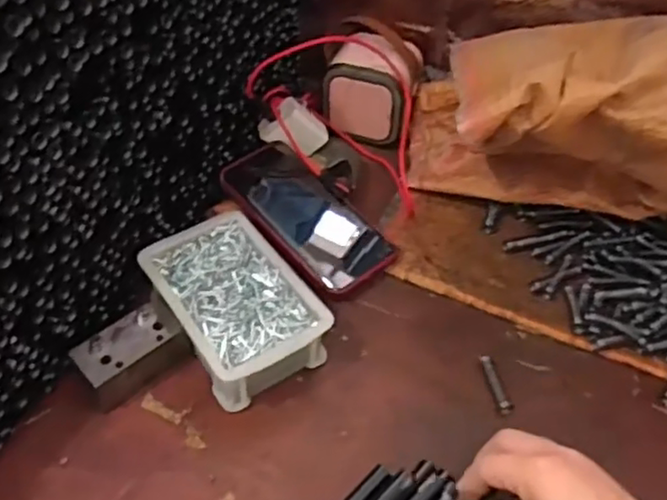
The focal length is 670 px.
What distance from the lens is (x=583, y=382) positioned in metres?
0.52

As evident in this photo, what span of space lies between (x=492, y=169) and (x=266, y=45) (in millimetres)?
245

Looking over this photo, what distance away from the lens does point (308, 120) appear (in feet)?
2.12

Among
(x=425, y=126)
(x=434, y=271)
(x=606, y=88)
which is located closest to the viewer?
(x=606, y=88)

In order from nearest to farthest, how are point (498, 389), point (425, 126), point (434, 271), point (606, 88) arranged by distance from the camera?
point (606, 88)
point (498, 389)
point (434, 271)
point (425, 126)

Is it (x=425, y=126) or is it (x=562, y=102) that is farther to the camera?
(x=425, y=126)

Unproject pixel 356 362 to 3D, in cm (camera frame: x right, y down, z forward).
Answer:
(1.8, 8.9, 53.3)

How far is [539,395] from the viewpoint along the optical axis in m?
0.51

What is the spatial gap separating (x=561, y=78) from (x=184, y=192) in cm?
32.0

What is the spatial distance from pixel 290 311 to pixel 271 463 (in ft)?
0.36

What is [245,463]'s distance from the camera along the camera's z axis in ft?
1.54

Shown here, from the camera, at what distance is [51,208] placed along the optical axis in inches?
17.62

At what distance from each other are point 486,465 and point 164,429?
0.23m

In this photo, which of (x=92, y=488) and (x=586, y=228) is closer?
(x=92, y=488)

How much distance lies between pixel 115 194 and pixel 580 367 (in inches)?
15.11

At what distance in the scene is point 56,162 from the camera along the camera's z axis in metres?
0.44

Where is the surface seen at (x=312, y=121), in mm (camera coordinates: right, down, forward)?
(-21, -125, 655)

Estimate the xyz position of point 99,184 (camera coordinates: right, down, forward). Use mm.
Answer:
(-173, -49, 489)

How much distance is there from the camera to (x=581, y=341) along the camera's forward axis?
0.54m

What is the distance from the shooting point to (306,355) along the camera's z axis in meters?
0.52

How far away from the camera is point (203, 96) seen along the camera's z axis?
576 millimetres

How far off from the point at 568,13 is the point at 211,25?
31.5 cm

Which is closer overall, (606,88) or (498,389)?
(606,88)
